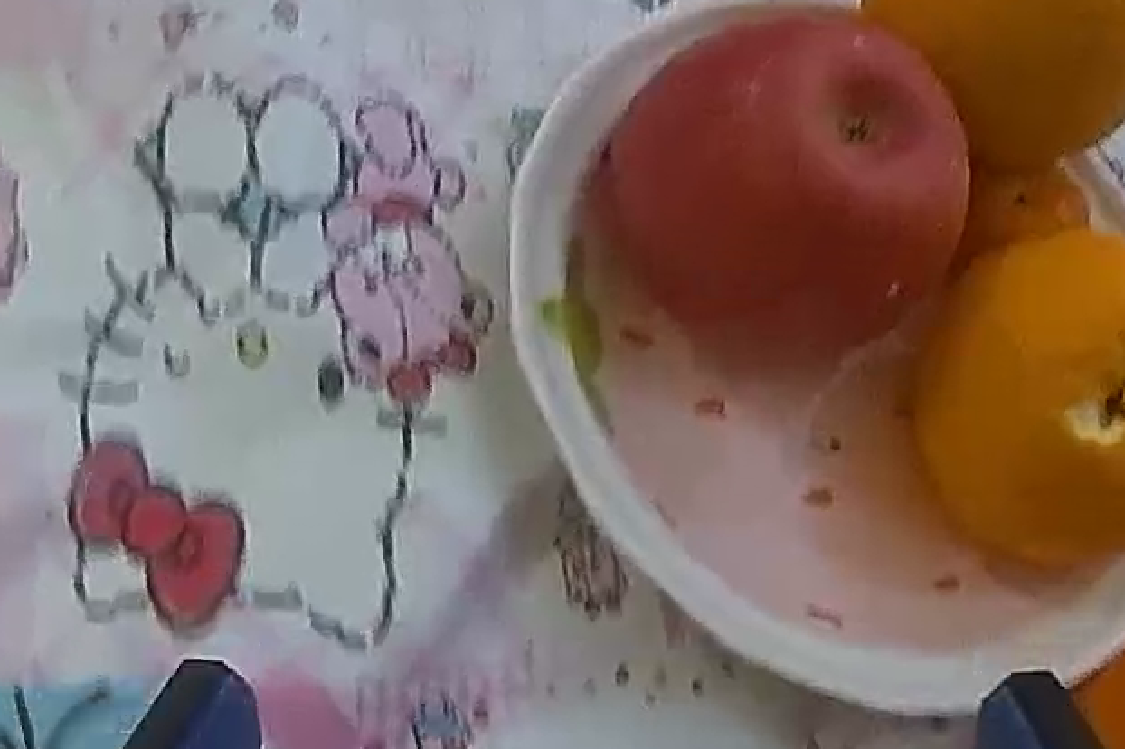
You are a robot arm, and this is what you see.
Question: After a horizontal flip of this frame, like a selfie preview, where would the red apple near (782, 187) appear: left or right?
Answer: left

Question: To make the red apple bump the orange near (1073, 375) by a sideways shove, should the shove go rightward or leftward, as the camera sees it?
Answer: rightward

